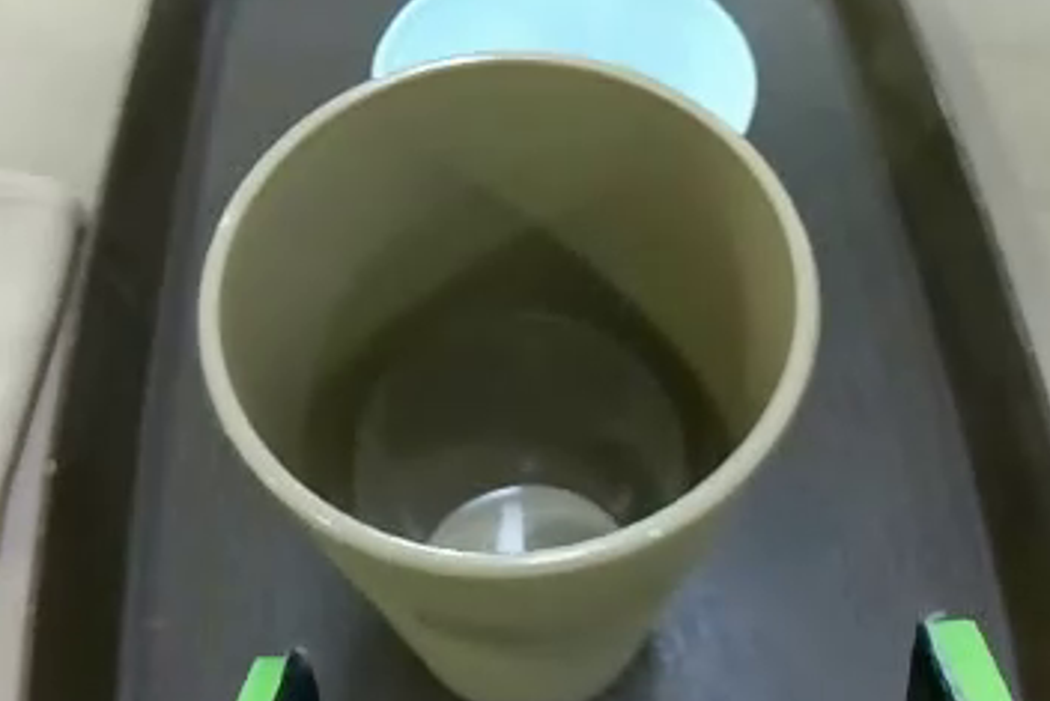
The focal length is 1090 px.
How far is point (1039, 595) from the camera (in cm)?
27.7
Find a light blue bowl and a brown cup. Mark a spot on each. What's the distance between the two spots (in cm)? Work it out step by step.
Light blue bowl: at (583, 1), depth ≈ 33.6 cm
Brown cup: at (511, 311), depth ≈ 22.6 cm
Offset in the image plane ≈ 10.1 cm
Depth offset = 33.6 − 22.6 = 11.0 cm
Total distance = √(offset in the image plane² + depth offset²) = √(10.1² + 11.0²) = 14.9 cm
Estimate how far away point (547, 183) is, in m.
0.19
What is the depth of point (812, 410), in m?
0.32
